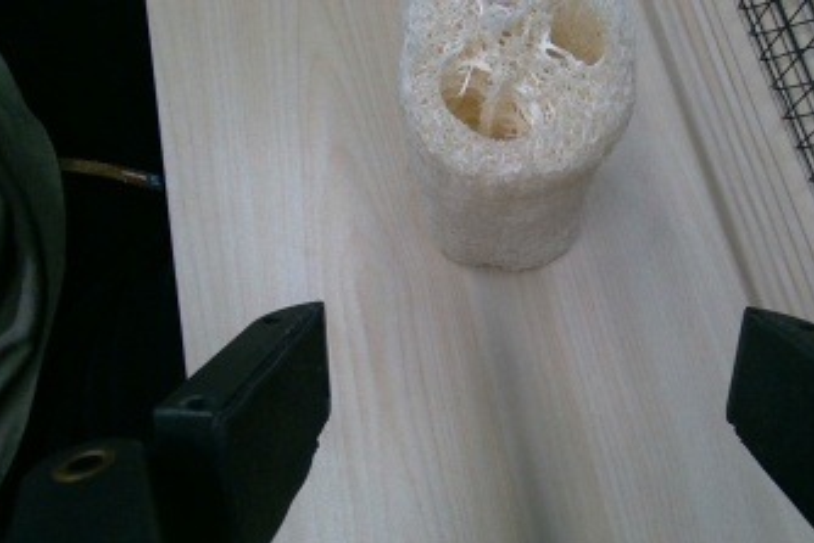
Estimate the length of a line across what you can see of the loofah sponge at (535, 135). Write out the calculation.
Physical span ≈ 5.1 cm
Edges: (408, 135), (620, 135)
Span in pixels = 620 - 408 = 212 px
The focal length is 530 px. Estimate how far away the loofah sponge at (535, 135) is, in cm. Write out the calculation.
Distance = focal length * physical span / span in pixels = 530 * 5.1 / 212 = 12.8 cm
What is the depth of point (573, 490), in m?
0.180
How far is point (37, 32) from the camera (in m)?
0.322
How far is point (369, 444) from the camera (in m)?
0.185
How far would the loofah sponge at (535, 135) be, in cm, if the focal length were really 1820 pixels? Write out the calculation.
Distance = focal length * physical span / span in pixels = 1820 * 5.1 / 212 = 43.8 cm
